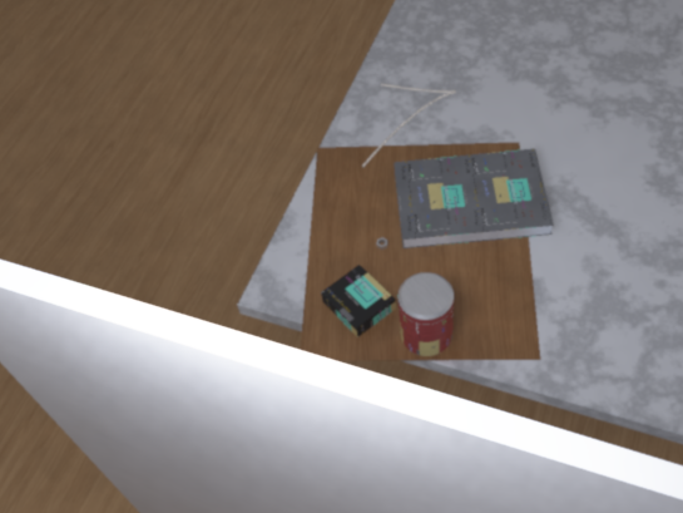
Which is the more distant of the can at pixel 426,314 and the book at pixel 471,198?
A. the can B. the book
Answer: B
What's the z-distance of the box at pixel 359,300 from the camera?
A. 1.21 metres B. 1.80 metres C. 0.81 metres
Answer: A
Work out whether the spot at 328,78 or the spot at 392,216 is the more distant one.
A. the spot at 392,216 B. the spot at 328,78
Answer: B
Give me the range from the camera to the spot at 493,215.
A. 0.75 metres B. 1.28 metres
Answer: B
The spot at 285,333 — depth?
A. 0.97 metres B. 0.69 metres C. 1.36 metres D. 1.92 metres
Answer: D
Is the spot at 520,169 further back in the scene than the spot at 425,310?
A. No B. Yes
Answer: B
